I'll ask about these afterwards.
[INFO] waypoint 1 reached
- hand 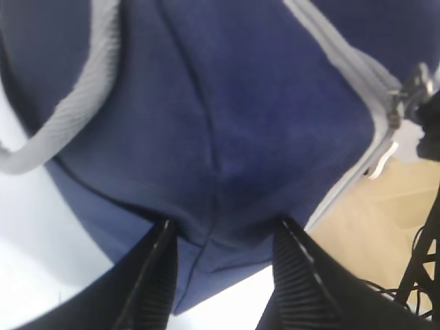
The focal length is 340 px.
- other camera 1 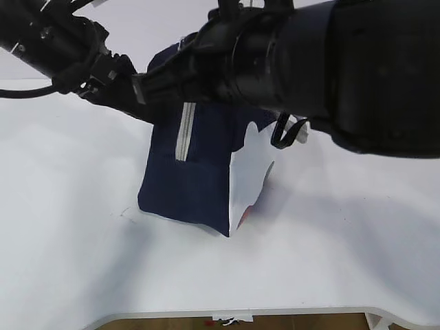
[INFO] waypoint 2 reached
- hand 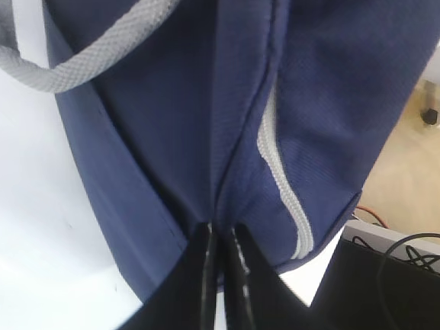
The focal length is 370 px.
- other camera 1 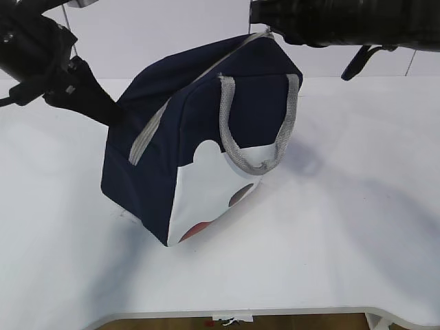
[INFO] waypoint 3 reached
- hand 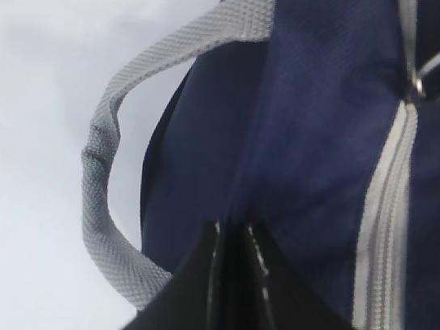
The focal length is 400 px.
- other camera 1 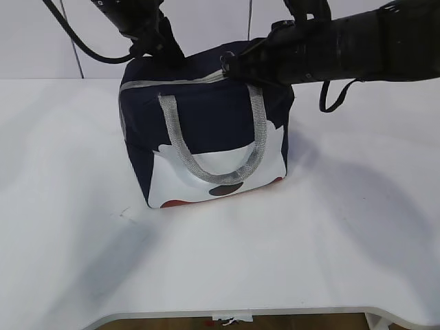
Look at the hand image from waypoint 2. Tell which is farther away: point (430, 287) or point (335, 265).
I'd go with point (335, 265).
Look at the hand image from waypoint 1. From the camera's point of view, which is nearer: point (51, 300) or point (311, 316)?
Point (311, 316), by the look of it.
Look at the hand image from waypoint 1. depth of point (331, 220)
Its depth is about 1310 millimetres.
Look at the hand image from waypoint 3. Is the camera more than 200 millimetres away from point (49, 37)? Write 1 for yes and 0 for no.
1
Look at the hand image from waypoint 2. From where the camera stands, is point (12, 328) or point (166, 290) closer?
Going with point (166, 290).
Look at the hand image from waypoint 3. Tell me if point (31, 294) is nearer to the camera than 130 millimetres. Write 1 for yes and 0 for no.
0
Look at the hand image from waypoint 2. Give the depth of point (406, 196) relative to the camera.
1261 millimetres, roughly.
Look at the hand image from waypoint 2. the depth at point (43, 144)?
I'd estimate 280 millimetres.
